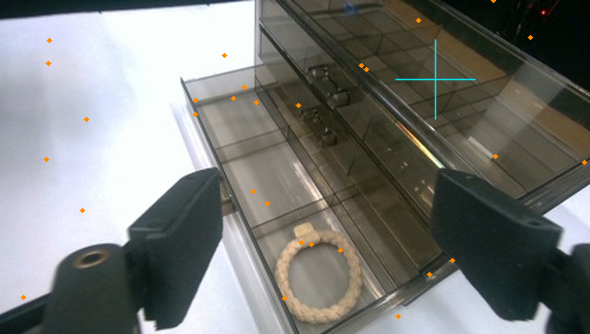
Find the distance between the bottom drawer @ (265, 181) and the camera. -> 23.6 cm
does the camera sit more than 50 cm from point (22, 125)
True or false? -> false
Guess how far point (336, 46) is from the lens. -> 18.0 cm
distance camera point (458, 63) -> 24.0 cm
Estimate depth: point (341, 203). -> 22.5 cm
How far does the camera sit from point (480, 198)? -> 7.5 cm
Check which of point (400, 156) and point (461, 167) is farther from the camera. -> point (400, 156)
